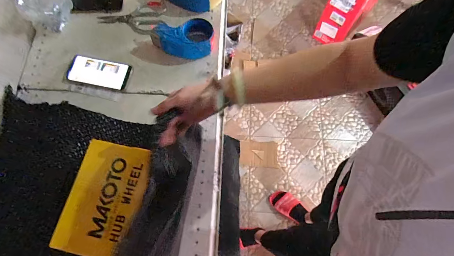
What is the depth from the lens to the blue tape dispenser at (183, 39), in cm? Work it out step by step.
Opposite edges: (154, 35), (213, 35)
Real span parallel to the image plane ≈ 15.7 cm
Span in pixels = 213 − 154 = 59 px
Focal length ≈ 250 px
Depth = focal length × real span ÷ span in pixels = 250 × 15.7 ÷ 59 = 66.5 cm
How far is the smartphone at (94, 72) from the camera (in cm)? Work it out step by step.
Opposite edges: (69, 67), (128, 79)
Real span parallel to the image plane ≈ 16.0 cm
Span in pixels = √((128 − 69)² + (79 − 67)²) = 60 px
Depth = focal length × real span ÷ span in pixels = 250 × 16.0 ÷ 60 = 66.7 cm
